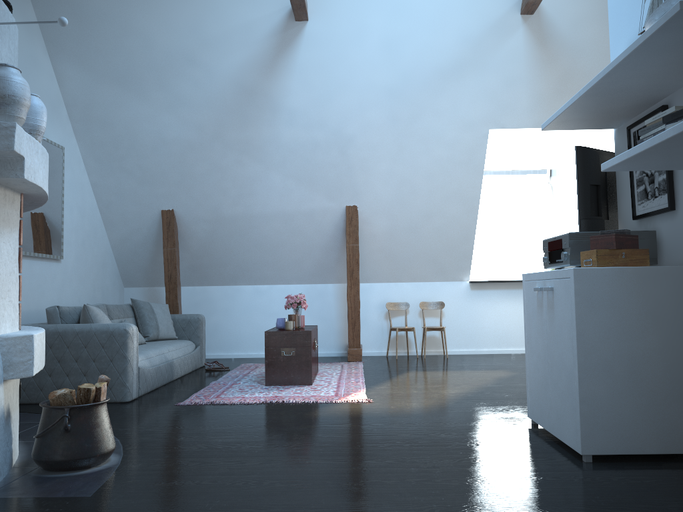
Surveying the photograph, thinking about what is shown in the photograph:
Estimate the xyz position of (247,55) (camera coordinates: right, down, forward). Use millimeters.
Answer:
(-950, -2039, 5998)

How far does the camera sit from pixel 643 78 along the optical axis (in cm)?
285

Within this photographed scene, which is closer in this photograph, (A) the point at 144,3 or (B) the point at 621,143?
(B) the point at 621,143

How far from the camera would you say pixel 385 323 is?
776 centimetres

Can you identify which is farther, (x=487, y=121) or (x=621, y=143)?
(x=487, y=121)

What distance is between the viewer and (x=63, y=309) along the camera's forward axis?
4.97m

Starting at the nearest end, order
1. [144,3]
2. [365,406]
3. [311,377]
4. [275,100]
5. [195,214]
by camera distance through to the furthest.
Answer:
[365,406], [311,377], [144,3], [275,100], [195,214]

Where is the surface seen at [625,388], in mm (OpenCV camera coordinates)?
(1345, 627, 2803)

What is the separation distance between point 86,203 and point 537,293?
211 inches

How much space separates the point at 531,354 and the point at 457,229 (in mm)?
3846

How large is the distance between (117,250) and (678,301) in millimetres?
6460

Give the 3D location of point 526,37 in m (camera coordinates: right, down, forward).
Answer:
(1.84, -2.17, 5.88)

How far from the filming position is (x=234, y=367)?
22.1ft

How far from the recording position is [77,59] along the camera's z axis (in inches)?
237

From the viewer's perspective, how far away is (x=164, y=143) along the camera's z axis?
6.60m

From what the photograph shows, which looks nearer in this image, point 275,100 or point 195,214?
point 275,100

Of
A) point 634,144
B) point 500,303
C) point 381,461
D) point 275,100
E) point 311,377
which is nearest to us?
point 381,461

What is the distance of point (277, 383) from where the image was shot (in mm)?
5321

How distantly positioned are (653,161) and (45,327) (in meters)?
4.36

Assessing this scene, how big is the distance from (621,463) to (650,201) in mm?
1439

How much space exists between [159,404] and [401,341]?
3.89 meters

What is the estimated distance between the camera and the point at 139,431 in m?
3.63

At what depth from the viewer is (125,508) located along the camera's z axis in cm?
230
